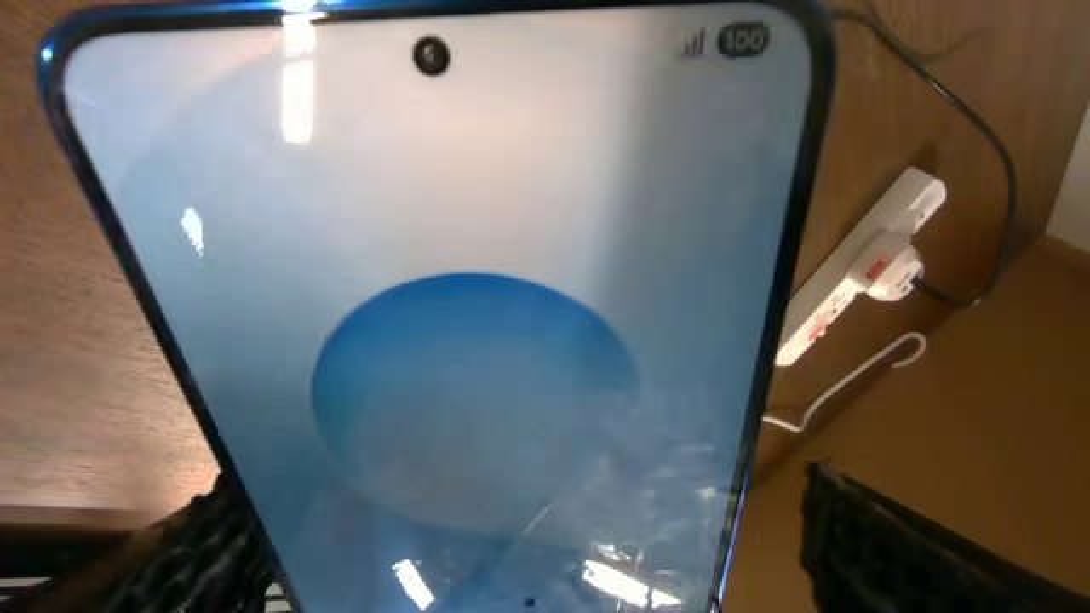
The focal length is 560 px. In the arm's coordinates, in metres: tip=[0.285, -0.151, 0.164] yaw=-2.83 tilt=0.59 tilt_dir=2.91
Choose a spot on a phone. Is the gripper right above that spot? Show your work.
Phone: at (448, 203)
Spot straight below the gripper: (540, 502)
Error right in the picture ≈ -0.007 m
Error up in the picture ≈ 0.057 m
Picture right, in the arm's axes = (cos(yaw), sin(yaw)) = (cos(-2.83), sin(-2.83)) = (-0.952, -0.307)
Picture up, in the arm's axes = (-sin(yaw), cos(yaw)) = (0.307, -0.952)
Move = error right × picture right + error up × picture up = -0.007 × (-0.952, -0.307) + 0.057 × (0.307, -0.952) = (0.024, -0.052) m
New position = tip + move = (0.285, -0.151) + (0.024, -0.052) = (0.309, -0.203) m
Distance to move = √(0.024² + (-0.052)²) = 0.057 m
Lined up (within 0.02 m)? 0.057 ≥ 0.02, so no
